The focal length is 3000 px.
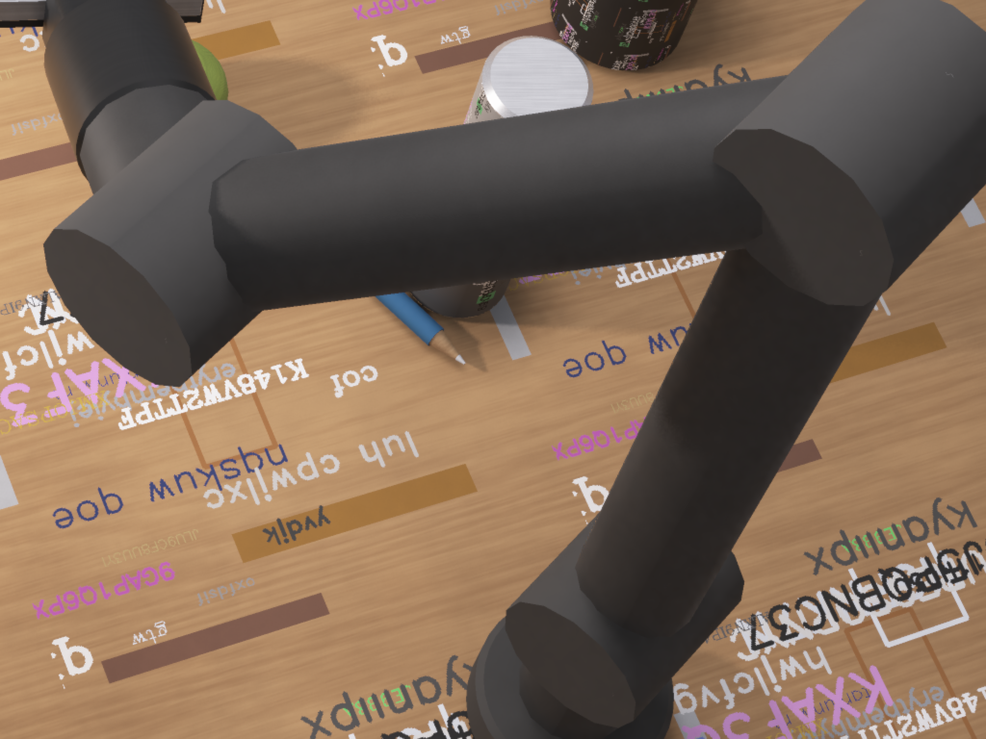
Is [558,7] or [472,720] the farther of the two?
[558,7]

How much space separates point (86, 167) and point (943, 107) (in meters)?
0.397

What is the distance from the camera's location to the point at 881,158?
112.4cm

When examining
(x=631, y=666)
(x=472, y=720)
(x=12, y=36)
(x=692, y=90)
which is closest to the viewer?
(x=692, y=90)

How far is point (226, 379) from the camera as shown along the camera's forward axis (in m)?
1.748

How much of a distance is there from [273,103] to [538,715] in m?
0.435

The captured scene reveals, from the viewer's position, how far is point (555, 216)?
1197 mm

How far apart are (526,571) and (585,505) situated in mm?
57

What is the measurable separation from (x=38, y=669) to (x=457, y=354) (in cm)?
31.5

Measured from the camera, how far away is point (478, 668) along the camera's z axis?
166.0 cm

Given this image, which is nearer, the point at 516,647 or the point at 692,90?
the point at 692,90

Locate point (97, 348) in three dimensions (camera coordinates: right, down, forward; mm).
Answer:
(-229, -12, 1740)

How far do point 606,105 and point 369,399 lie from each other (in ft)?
1.904

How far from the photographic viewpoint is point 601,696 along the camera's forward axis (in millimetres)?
1540

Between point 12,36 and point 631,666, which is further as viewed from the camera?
point 12,36

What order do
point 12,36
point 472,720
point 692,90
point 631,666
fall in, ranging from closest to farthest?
point 692,90, point 631,666, point 472,720, point 12,36

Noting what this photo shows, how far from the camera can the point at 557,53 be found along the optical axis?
1749mm

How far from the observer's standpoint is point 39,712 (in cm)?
163.3

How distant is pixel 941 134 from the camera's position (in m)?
1.140

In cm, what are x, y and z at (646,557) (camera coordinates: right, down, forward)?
(7.4, 9.0, 144.4)

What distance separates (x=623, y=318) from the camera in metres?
1.818

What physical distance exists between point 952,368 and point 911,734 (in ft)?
0.809

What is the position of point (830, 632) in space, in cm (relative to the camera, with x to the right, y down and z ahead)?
(19.6, 15.3, 174.8)
